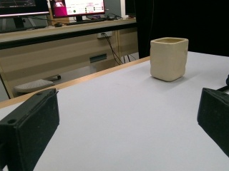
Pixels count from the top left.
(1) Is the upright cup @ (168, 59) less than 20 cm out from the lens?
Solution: No.
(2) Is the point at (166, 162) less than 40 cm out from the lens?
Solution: Yes.
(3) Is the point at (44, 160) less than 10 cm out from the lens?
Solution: No.
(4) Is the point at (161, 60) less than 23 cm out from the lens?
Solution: No.
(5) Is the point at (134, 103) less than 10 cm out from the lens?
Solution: No.
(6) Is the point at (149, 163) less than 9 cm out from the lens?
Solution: No.
